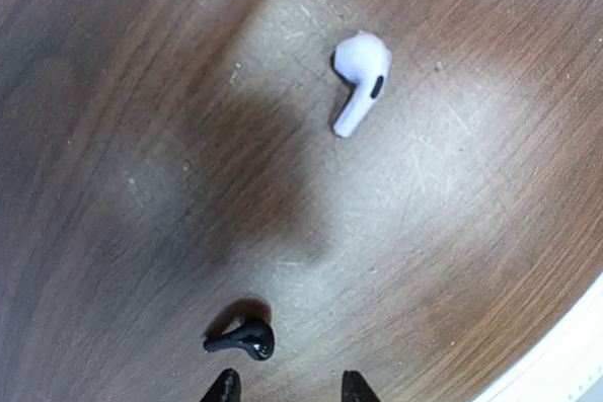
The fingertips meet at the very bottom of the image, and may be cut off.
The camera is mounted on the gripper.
L/R offset to the black earbud at x=243, y=341 from the tips (centimeters)? Count right as positive. Answer: -1.9
L/R offset to the white earbud at x=362, y=82 from the tips (centimeters)? Positive means right. Answer: 2.1
how far ahead along the gripper direction is the black earbud at x=243, y=341
Give it in centimeters. Answer: 3.2
From the wrist camera's point of view, how high or low is the white earbud at x=362, y=82 relative to the gripper's aim (centimeters)? Positive means down. Answer: -8.2
